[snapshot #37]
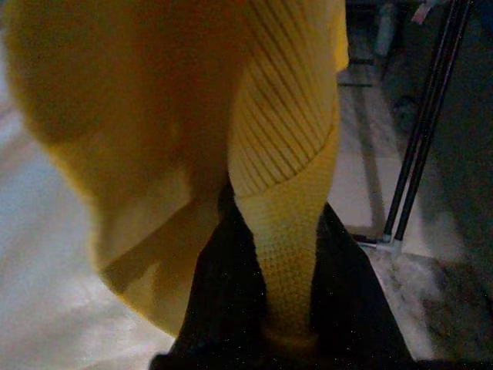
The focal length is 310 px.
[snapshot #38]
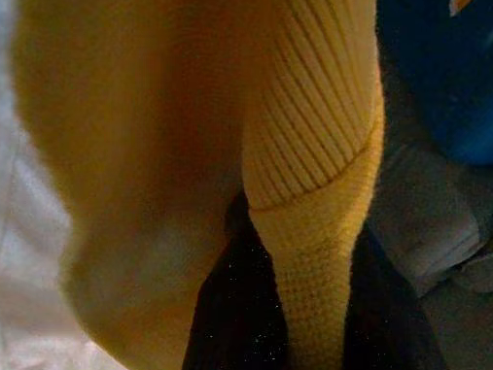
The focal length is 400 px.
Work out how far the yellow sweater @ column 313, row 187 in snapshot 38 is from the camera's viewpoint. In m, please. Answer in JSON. {"estimate_m": 0.055}
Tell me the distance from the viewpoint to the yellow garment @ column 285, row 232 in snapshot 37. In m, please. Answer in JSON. {"estimate_m": 0.057}
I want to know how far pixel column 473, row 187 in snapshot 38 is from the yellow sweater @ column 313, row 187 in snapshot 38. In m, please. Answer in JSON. {"estimate_m": 0.476}
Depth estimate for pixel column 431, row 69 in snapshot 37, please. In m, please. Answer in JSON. {"estimate_m": 0.545}
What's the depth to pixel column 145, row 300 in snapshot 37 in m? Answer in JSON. {"estimate_m": 0.094}
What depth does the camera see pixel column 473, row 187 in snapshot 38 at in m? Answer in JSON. {"estimate_m": 0.454}
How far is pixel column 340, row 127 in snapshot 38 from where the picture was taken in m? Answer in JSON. {"estimate_m": 0.054}
